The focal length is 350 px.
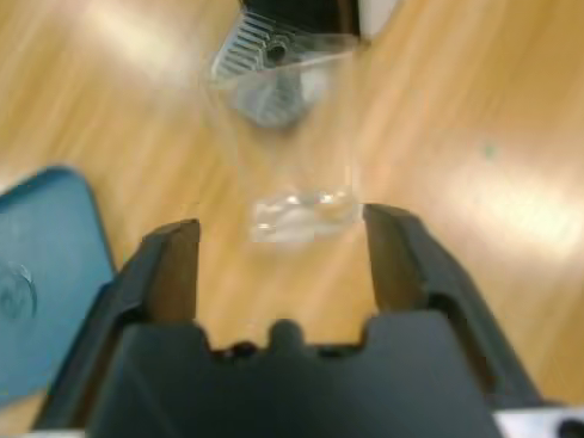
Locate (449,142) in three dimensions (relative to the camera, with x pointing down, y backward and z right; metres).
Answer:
(-0.051, -0.247, 0.107)

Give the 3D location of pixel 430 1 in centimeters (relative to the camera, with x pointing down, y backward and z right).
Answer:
(-15.6, -27.0, 10.0)

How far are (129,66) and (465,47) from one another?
27.0 centimetres

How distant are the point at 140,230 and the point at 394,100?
0.713 ft

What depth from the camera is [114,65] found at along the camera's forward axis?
322mm

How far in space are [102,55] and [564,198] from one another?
1.249 ft

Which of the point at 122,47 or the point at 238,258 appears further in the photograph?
the point at 122,47

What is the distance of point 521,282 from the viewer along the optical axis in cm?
22.0

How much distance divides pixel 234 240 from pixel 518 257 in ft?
0.622

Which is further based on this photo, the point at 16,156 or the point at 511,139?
the point at 16,156

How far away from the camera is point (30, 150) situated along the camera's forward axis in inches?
12.76

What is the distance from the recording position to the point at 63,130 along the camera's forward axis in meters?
0.320

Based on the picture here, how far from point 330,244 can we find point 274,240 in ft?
0.135

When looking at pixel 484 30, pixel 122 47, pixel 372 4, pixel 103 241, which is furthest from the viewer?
pixel 122 47

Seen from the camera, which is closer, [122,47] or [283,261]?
[283,261]

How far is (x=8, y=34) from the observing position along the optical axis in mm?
361

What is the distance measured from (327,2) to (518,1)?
5.55 inches

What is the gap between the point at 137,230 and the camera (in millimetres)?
284

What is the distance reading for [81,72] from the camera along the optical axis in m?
0.329

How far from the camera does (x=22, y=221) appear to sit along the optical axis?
307 mm

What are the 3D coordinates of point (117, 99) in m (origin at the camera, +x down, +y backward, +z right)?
(-0.104, -0.314, -0.152)

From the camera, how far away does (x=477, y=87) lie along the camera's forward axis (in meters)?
0.250

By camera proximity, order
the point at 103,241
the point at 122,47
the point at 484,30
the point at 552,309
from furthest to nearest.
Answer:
the point at 122,47, the point at 103,241, the point at 484,30, the point at 552,309
